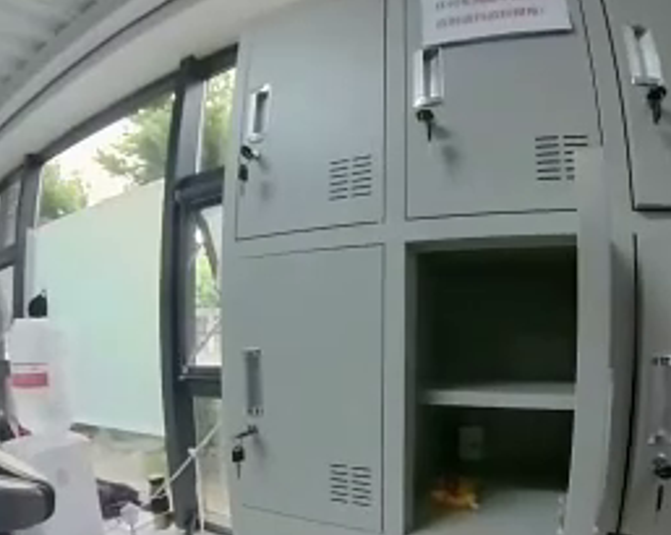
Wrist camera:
**For this photo, is the point at [267, 126] or the point at [134, 126] closer to the camera?
1: the point at [267, 126]
2: the point at [134, 126]**
1

**Depth to the point at [280, 76], please.
1: 695 millimeters
2: 407 millimeters**
1

**Identify the one closer to the camera: the point at [476, 16] or the point at [40, 337].
1: the point at [40, 337]
2: the point at [476, 16]**
2

**depth of the point at [377, 181]
1: 355 millimeters
2: 576 millimeters**
2

